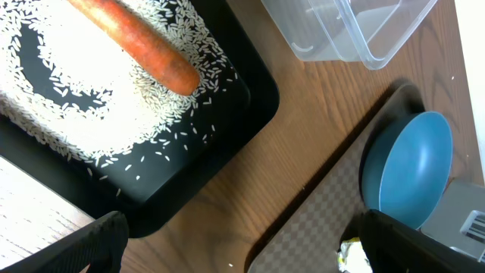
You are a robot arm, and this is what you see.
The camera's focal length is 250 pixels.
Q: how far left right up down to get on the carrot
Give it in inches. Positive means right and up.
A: -3.3, 2.5
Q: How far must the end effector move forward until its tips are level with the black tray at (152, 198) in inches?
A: 4.5
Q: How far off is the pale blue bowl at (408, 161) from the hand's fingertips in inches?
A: 17.5
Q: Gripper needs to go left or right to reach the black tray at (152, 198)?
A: left
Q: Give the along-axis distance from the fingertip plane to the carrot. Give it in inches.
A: 4.9
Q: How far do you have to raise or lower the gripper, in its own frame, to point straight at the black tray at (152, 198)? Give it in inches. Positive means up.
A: -3.3
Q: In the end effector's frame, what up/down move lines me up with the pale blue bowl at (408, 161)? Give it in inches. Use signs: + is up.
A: -6.2
